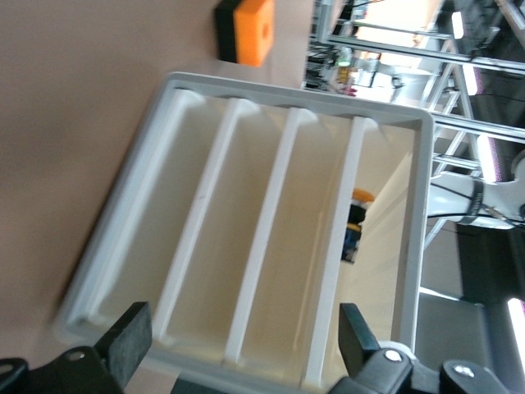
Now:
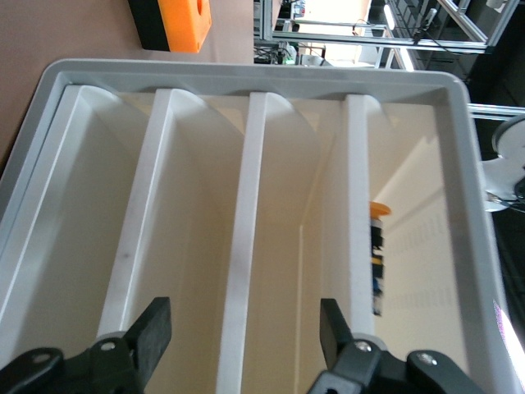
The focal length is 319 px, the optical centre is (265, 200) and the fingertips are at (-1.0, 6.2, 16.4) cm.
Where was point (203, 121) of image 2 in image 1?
[257, 121]
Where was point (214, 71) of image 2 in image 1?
[269, 91]
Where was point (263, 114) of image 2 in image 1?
[296, 124]
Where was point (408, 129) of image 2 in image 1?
[399, 144]
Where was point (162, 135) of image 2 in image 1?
[228, 131]
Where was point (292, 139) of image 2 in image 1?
[316, 141]
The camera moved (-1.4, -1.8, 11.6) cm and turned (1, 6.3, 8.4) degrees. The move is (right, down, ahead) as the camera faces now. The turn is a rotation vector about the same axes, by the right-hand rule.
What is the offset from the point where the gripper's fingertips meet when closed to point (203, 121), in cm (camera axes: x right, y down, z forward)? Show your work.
Match in image 1: (257, 121)
Lens distortion: small, but the shift is too small to rely on once the turn is undone
Depth by eye ≈ 25.1 cm
Right of the camera = (x - centre x) · depth / focal length = (203 - 265) · 25.1 / 319 = -4.9 cm
Down from the camera = (y - centre y) · depth / focal length = (121 - 200) · 25.1 / 319 = -6.2 cm
From the fingertips = (right, down, depth) - fingertips = (-4.9, -6.2, 25.1) - (-1.0, 6.2, 16.4) = (-3.9, -12.4, 8.7) cm
Between the fingers? no
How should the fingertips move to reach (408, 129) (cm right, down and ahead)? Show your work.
Match in image 1: (399, 144)
Lens distortion: small
Corrected for the turn = (399, 144) rotated by (-1, -6.3, -8.4) degrees = (350, 136)
Shift in x = 350 - 408 = -58 px
Pixels from centre = 350 - 265 = 85 px
Depth = (focal length · move right - pixels from centre · move ahead) / shift = (319 · (-1.4) - 85 · 11.6) / (-58) = (-446.6 - 986) / (-58) = -1432.6 / (-58) = 24.7 cm
Right of the camera ≈ 11.2 cm
Down from the camera ≈ -5.6 cm
From the fingertips = (right, down, depth) - fingertips = (11.2, -5.6, 24.7) - (-1.0, 6.2, 16.4) = (12.2, -11.8, 8.3) cm
Between the fingers? no
